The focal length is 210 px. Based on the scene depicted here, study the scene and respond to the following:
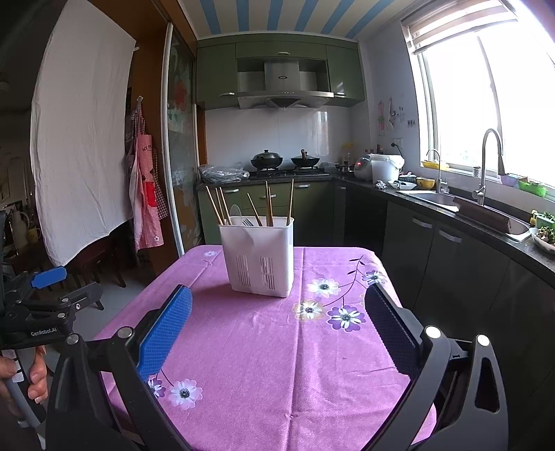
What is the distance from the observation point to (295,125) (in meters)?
2.244

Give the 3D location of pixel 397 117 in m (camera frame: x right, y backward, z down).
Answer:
(1.096, -1.509, -1.007)

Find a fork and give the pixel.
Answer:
(247, 222)

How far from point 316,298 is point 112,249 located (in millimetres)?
2010

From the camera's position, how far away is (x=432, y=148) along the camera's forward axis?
128.6 centimetres

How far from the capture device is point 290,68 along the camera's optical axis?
1751 millimetres

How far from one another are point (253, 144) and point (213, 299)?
83.99 inches

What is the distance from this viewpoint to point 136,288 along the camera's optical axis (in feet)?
5.345

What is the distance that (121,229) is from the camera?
6.154ft

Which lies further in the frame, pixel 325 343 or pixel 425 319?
pixel 425 319

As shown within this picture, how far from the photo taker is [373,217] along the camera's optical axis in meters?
1.268

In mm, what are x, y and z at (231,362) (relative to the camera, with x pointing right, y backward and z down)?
(-67, -274, 203)

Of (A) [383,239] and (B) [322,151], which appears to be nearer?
(A) [383,239]

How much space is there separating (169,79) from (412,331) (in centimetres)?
177.9

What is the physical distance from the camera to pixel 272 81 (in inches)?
70.38

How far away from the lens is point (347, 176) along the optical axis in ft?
6.012

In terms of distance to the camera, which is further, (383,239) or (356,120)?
(356,120)

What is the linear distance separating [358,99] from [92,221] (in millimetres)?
2495
